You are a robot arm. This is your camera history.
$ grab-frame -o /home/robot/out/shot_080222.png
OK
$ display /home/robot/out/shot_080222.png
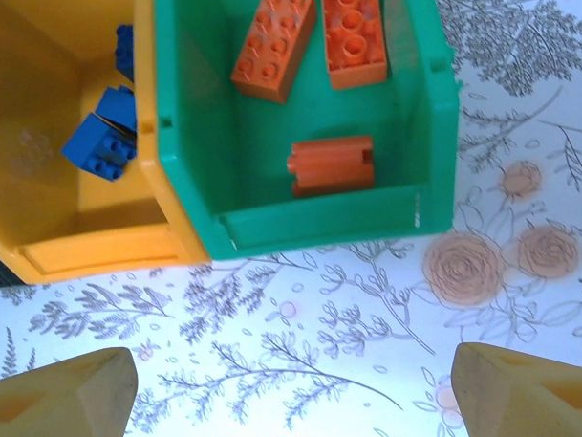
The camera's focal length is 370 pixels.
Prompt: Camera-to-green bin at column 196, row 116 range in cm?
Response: From the lens, the green bin at column 196, row 116 is about 18.0 cm away.

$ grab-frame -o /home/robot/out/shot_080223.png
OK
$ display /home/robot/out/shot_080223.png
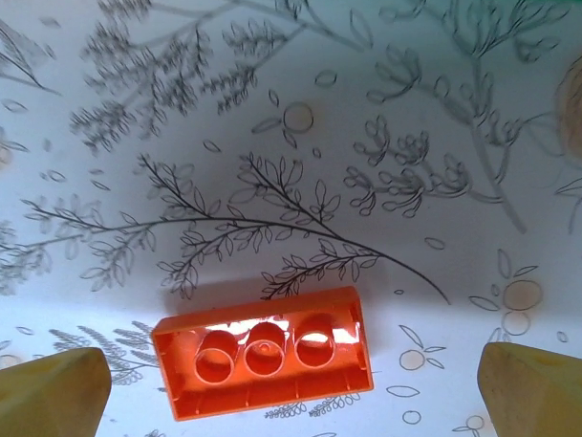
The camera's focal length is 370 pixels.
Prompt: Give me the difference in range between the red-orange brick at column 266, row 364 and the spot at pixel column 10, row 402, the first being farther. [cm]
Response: The offset in depth of the red-orange brick at column 266, row 364 relative to the spot at pixel column 10, row 402 is 5.3 cm.

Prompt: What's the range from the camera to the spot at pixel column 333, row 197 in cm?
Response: The camera's distance to the spot at pixel column 333, row 197 comes out to 11.8 cm.

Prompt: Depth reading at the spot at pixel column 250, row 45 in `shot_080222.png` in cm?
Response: From the look of it, the spot at pixel column 250, row 45 in `shot_080222.png` is 22.2 cm from the camera.

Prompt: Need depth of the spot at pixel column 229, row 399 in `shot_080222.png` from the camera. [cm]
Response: The distance from the camera to the spot at pixel column 229, row 399 in `shot_080222.png` is 21.3 cm.

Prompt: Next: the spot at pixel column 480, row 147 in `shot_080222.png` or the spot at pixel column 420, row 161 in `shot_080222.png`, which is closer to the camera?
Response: Depth-wise, of the spot at pixel column 480, row 147 in `shot_080222.png` and the spot at pixel column 420, row 161 in `shot_080222.png`, the nearer is the spot at pixel column 420, row 161 in `shot_080222.png`.

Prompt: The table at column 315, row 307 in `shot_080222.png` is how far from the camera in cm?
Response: The table at column 315, row 307 in `shot_080222.png` appears at a camera distance of 21.0 cm.

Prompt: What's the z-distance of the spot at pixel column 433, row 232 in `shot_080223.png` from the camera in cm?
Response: The spot at pixel column 433, row 232 in `shot_080223.png` sits 12.0 cm from the camera.

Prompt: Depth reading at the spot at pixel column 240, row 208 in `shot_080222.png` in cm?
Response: The spot at pixel column 240, row 208 in `shot_080222.png` lies at roughly 21.9 cm from the camera.

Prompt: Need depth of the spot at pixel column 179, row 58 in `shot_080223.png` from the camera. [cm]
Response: Looking through the camera, the spot at pixel column 179, row 58 in `shot_080223.png` is about 11.0 cm away.

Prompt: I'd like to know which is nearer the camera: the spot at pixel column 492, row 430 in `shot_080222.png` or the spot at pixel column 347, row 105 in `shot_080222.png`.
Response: Between the spot at pixel column 492, row 430 in `shot_080222.png` and the spot at pixel column 347, row 105 in `shot_080222.png`, the one closer to the camera is the spot at pixel column 492, row 430 in `shot_080222.png`.

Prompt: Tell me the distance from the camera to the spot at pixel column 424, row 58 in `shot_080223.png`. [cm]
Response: From the lens, the spot at pixel column 424, row 58 in `shot_080223.png` is about 11.0 cm away.

